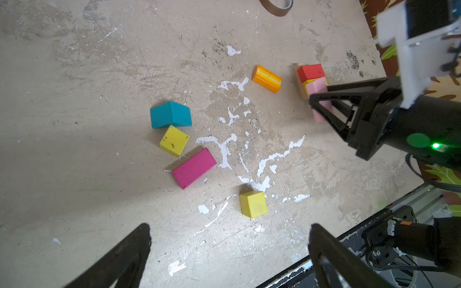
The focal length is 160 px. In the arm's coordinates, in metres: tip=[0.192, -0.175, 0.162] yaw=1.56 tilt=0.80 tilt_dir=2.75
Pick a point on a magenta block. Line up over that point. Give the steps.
Magenta block: pixel (202, 162)
Spot straight below the gripper: (189, 207)
Gap right in the image ≈ 0.013 m
Gap up in the image ≈ 0.060 m
Image right, in the arm's axes = (cos(yaw), sin(yaw)) = (cos(1.56), sin(1.56)) = (0.011, 1.000)
Image up, in the arm's axes = (-sin(yaw), cos(yaw)) = (-1.000, 0.011)
Move = gap right × image right + gap up × image up = 0.013 × (0.011, 1.000) + 0.060 × (-1.000, 0.011) = (-0.060, 0.014) m
New position = tip + move = (0.192, -0.175) + (-0.060, 0.014) = (0.132, -0.161) m
Length of the move = √((-0.060)² + 0.014²) = 0.062 m
Lined up already (within 0.02 m)? 0.062 ≥ 0.02, so no
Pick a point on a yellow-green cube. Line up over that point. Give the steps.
Yellow-green cube: pixel (173, 142)
Spot straight below the gripper: (189, 207)
Gap right in the image ≈ -0.030 m
Gap up in the image ≈ 0.081 m
Image right, in the arm's axes = (cos(yaw), sin(yaw)) = (cos(1.56), sin(1.56)) = (0.011, 1.000)
Image up, in the arm's axes = (-sin(yaw), cos(yaw)) = (-1.000, 0.011)
Move = gap right × image right + gap up × image up = -0.030 × (0.011, 1.000) + 0.081 × (-1.000, 0.011) = (-0.081, -0.029) m
New position = tip + move = (0.192, -0.175) + (-0.081, -0.029) = (0.111, -0.204) m
Length of the move = √((-0.081)² + (-0.029)²) = 0.086 m
Lined up already (within 0.02 m)? 0.086 ≥ 0.02, so no
